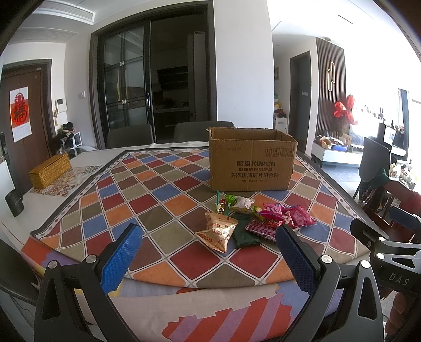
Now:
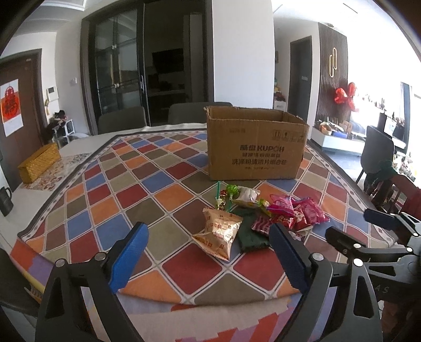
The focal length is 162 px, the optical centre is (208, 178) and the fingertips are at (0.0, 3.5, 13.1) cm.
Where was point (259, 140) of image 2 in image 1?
[253, 156]
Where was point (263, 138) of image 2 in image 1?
[257, 154]
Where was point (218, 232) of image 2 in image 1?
[217, 230]
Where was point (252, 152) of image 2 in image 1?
[247, 167]
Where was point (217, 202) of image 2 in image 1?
[217, 207]
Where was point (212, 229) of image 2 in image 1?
[212, 227]
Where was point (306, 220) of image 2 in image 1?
[293, 223]
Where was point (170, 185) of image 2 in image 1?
[177, 195]
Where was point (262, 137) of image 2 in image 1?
[255, 154]
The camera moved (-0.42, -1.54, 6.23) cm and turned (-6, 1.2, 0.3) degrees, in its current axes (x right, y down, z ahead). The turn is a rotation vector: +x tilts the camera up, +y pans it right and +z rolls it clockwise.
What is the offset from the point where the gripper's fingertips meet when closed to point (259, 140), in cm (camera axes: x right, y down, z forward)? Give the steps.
Match in image 1: (253, 156)
Lens distortion: small
Without the rotation = (253, 156) rotated by (6, -1.2, -0.3) degrees = (250, 138)
Disparity in x = 250 - 259 = -9 px, too small to triangulate
Estimated depth: about 32.1 cm
Right of the camera: about 10.6 cm
Down from the camera: about -8.1 cm
From the fingertips = (right, down, depth) - fingertips = (10.6, -8.1, 32.1) - (0.0, 3.5, 13.1) = (10.6, -11.6, 19.0) cm
Would the fingertips close on that exact spot? no
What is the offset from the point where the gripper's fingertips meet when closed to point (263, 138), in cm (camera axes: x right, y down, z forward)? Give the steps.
Match in image 1: (257, 154)
Lens distortion: too large to triangulate
Estimated depth: about 31.8 cm
Right of the camera: about 11.6 cm
Down from the camera: about -8.5 cm
From the fingertips = (right, down, depth) - fingertips = (11.6, -8.5, 31.8) - (0.0, 3.5, 13.1) = (11.6, -12.0, 18.7) cm
Would the fingertips close on that exact spot? no
